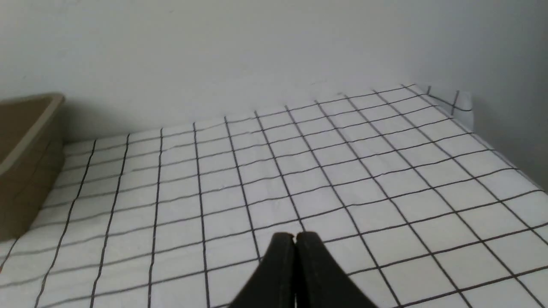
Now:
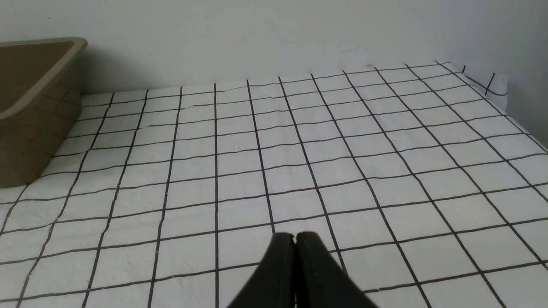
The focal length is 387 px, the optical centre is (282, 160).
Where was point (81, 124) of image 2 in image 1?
[65, 174]
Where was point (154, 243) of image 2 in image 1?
[146, 287]
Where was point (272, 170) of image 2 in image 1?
[255, 205]
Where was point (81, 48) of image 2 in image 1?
[60, 103]
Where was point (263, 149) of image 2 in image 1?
[245, 184]
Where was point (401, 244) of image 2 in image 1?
[383, 269]
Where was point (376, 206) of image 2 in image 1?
[356, 233]
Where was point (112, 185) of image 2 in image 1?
[101, 232]
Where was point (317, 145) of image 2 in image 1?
[297, 177]
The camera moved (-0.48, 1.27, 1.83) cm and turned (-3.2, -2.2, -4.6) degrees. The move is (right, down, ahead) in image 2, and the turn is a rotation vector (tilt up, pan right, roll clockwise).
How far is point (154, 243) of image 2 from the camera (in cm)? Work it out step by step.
In image 1: (146, 287)
Lens distortion: small
Without the rotation = (146, 287) rotated by (3.2, 2.2, 4.6) degrees = (156, 252)
Shift in y = 252 − 243 = 9 px, too small to triangulate
Depth by eye ≈ 32.7 cm
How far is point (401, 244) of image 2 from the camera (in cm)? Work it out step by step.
In image 1: (383, 269)
Lens distortion: small
Without the rotation = (383, 269) rotated by (3.2, 2.2, 4.6) degrees = (389, 255)
Shift in x = 389 − 401 = -12 px
Pixels from centre = 389 − 282 = 107 px
Depth = (focal length × move right − pixels from centre × move ahead) ÷ shift = (387 × (-0.48) − 107 × 1.83) ÷ (-12) = (-185.76 − 195.81) ÷ (-12) = -381.57 ÷ (-12) = 31.8 cm
